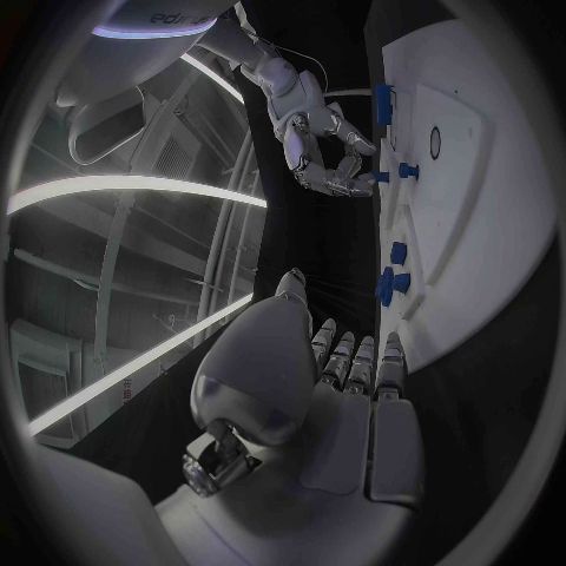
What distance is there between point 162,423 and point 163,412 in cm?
6.2

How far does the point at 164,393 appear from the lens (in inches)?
27.20

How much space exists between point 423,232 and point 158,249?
2.728 metres

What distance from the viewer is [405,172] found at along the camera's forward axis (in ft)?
0.359

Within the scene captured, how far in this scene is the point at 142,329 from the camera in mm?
1931

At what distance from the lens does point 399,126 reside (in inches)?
4.82

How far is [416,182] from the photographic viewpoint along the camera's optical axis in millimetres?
110

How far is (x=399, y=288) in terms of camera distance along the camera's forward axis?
13.9cm

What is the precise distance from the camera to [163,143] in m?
1.807

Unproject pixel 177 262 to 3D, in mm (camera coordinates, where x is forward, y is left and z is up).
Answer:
(2231, 1717, 269)

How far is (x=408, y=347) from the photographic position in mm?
130

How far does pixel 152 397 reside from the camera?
0.639 meters

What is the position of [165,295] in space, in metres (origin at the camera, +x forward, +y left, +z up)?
(2.184, 1.930, -0.157)

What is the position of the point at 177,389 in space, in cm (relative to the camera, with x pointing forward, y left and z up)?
(74.1, 63.0, -50.1)
